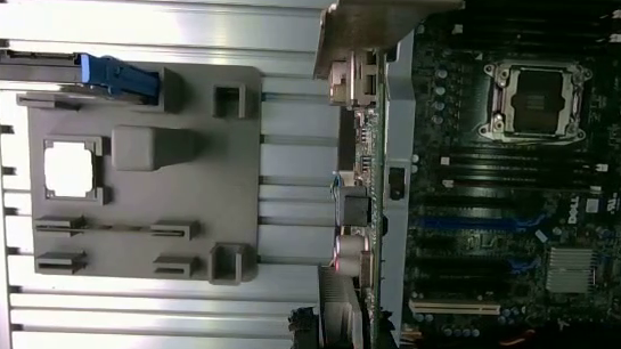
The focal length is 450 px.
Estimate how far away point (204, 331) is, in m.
0.457
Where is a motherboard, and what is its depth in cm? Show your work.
Position in the image: (548, 104)
Endpoints: (538, 325), (550, 5)
Apparent size = sqrt((550 - 538)^2 + (325 - 5)^2) = 320 px
Actual size ≈ 30.4 cm
Depth = focal length * actual size / apparent size = 450 * 30.4 / 320 = 42.8 cm
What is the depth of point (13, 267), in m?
0.446
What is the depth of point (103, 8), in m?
0.413
